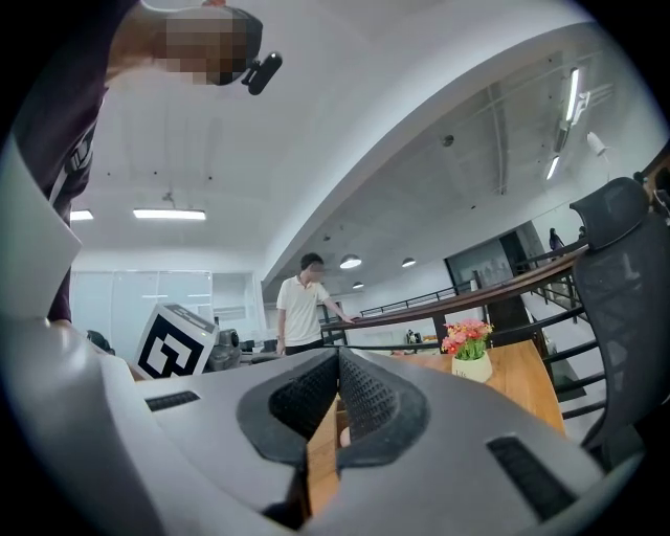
Operator: Can you tell how far the point at <366, 203> is from the camera?
Robot: about 3.69 m
Operator: Tell me the distance from the viewpoint to the point at <265, 127>.
Robot: about 1.90 m
Operator: The point at <295, 242> from the point at <366, 203>, distance?
Robot: about 2.23 m
Operator: Depth of the point at <193, 281> from the viewer?
Robot: about 2.78 m
Operator: how far is it the point at <193, 281> to the point at <265, 127>
Robot: about 3.36 m
Operator: How far away from the viewer does the point at <295, 242> sit?
Robot: about 2.40 m
Operator: what depth is the point at <259, 281> at
Robot: about 3.66 m
Operator: What distance separates the point at <303, 184> from the camera?
Robot: about 2.10 m
